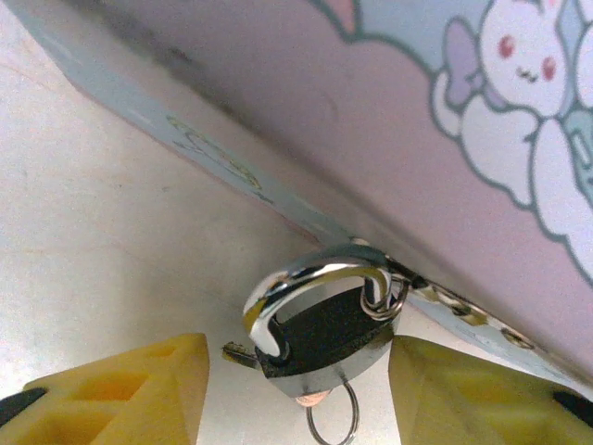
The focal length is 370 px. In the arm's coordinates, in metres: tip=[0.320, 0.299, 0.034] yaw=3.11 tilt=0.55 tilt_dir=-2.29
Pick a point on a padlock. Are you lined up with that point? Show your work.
Padlock: at (324, 336)
Going straight down, the gripper lands at: (299, 352)
Gap right in the picture ≈ 0.001 m
Gap up in the picture ≈ 0.009 m
Picture right, in the arm's axes = (cos(yaw), sin(yaw)) = (cos(3.11), sin(3.11)) = (-1.000, 0.032)
Picture up, in the arm's axes = (-sin(yaw), cos(yaw)) = (-0.032, -1.000)
Move = gap right × picture right + gap up × picture up = 0.001 × (-1.000, 0.032) + 0.009 × (-0.032, -1.000) = (-0.001, -0.009) m
Goal = tip + move = (0.320, 0.299) + (-0.001, -0.009) = (0.319, 0.290) m
Length of the move = √((-0.001)² + (-0.009)²) = 0.009 m
Lined up (within 0.02 m)? 0.009 < 0.02, so yes
